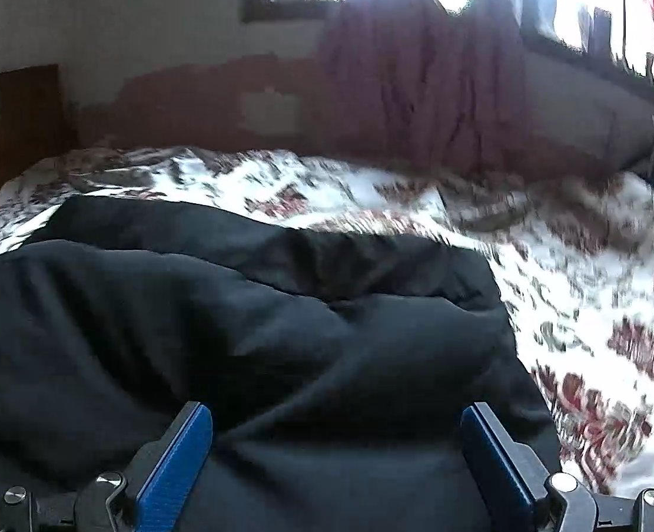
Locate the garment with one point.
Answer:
(236, 325)

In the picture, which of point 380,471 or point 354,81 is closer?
point 380,471

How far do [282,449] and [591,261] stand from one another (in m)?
0.763

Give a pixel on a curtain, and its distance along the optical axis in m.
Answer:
(413, 71), 0.908 m

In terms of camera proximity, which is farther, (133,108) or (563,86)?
(133,108)

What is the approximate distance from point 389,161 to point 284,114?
0.374 m

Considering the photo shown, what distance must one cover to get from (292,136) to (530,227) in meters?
0.750

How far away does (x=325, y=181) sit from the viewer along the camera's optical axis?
0.775 meters

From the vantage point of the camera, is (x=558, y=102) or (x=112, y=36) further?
(x=112, y=36)

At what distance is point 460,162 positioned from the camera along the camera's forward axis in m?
0.967

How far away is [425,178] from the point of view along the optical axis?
0.860 metres

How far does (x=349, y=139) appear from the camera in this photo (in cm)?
103.5

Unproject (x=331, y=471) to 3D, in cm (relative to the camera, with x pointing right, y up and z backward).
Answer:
(0.1, -7.9, -12.5)

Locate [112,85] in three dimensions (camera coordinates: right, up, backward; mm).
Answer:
(-835, 734, -1117)

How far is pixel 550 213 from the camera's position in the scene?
789mm

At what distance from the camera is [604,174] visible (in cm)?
89.7

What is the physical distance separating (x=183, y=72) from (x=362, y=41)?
0.623 metres

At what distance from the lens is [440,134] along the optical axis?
0.950 m

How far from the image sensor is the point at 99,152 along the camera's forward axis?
102.7cm
